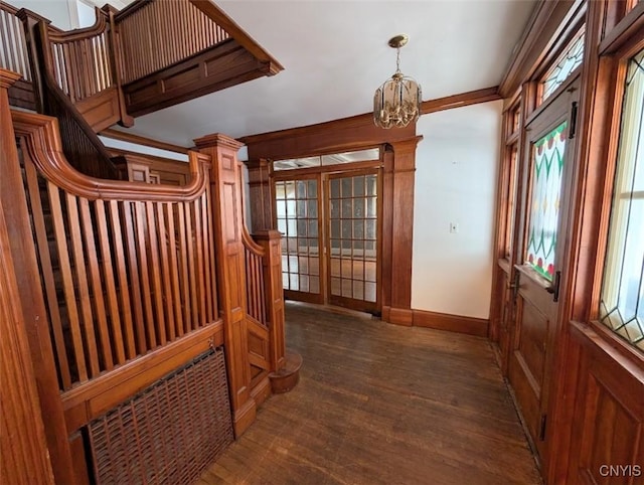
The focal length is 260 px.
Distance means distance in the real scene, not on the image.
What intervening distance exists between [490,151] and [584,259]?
1938mm

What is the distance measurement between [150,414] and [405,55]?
110 inches

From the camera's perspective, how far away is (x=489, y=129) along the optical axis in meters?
2.63

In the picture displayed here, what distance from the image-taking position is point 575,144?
117 centimetres

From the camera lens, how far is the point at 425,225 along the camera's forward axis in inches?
121

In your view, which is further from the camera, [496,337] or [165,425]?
[496,337]

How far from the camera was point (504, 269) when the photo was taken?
7.95ft

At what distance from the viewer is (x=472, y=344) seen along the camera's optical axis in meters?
2.75

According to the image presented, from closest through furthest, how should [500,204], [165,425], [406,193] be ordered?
[165,425] → [500,204] → [406,193]

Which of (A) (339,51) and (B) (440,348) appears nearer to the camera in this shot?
(A) (339,51)

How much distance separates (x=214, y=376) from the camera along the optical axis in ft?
5.22

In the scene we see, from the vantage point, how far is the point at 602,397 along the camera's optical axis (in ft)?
3.45

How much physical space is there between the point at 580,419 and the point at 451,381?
42.4 inches

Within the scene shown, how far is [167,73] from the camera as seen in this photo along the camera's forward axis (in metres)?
2.74

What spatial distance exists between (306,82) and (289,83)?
0.16 m

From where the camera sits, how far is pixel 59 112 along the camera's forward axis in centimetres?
226

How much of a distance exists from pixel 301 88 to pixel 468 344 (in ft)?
10.3

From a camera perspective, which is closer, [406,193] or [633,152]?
[633,152]

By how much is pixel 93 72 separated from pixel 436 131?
3.83 metres

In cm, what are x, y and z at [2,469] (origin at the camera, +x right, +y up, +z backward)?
(-91, -64, -74)

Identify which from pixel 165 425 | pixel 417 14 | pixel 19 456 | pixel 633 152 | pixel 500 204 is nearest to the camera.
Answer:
pixel 19 456

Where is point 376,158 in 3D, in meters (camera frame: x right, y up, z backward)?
(0.69, 1.06, -3.28)

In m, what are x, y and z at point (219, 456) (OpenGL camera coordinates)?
(-0.62, -1.30, -1.57)
